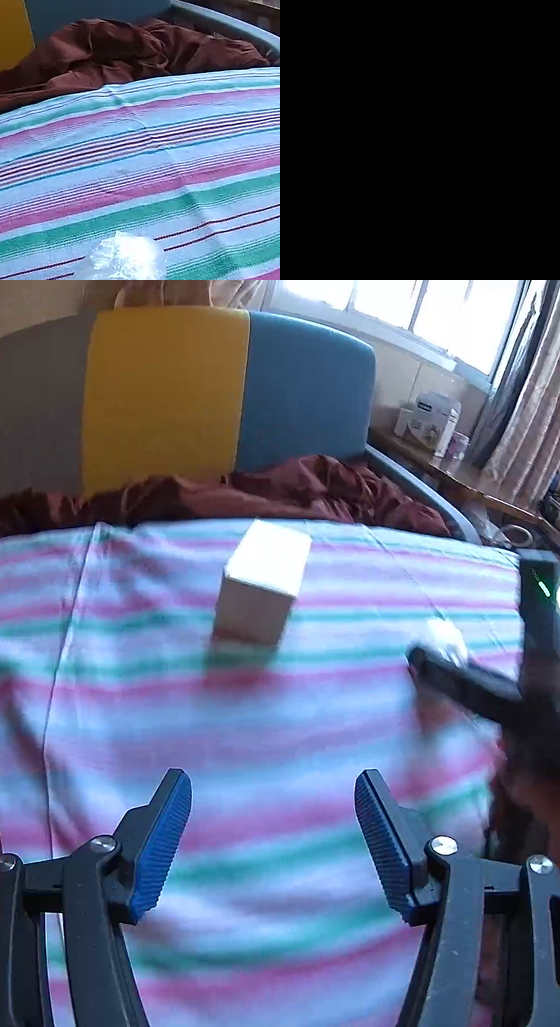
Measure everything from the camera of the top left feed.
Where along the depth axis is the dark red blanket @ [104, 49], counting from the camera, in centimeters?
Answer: 46.1 centimeters
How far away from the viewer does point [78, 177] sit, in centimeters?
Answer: 19.3 centimeters
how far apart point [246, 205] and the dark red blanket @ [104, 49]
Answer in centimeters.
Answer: 35.8 centimeters
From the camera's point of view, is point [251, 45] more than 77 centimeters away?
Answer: No
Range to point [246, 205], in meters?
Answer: 0.168 meters
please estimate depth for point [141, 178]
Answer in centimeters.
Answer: 18.9 centimeters
